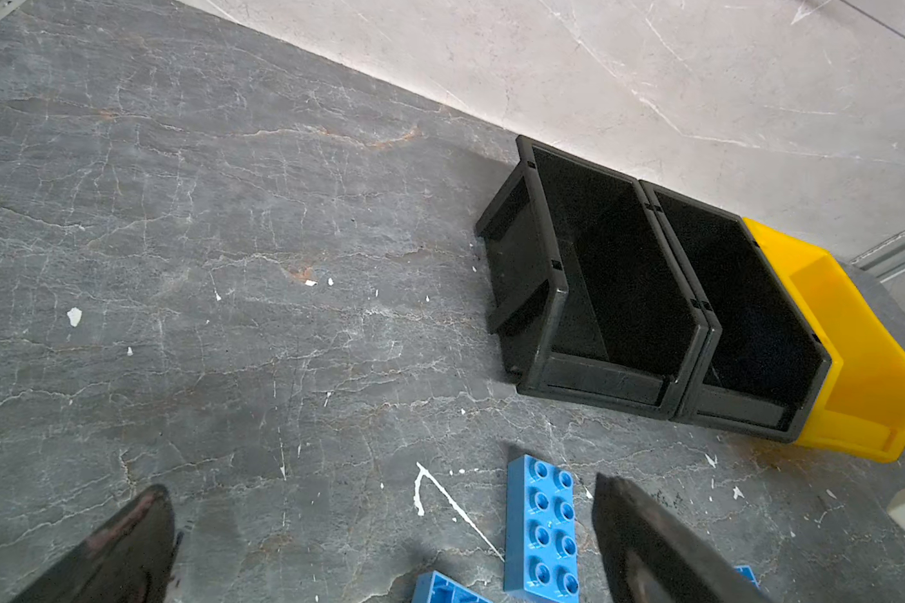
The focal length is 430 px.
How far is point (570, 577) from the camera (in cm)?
22.7
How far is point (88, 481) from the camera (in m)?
0.193
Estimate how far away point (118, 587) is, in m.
0.076
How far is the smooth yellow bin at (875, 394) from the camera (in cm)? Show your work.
Actual span ≈ 18.0 cm
Opposite edges: (826, 250), (873, 459)
Span in the image = √((873 - 826)² + (459 - 250)²) = 214 px
Depth = focal length × actual span / span in the image = 430 × 18.0 / 214 = 36.2 cm
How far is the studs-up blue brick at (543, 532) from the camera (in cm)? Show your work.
Actual span ≈ 3.9 cm
Opposite edges: (506, 532), (575, 532)
Span in the image = 575 - 506 = 69 px
Depth = focal length × actual span / span in the image = 430 × 3.9 / 69 = 24.3 cm
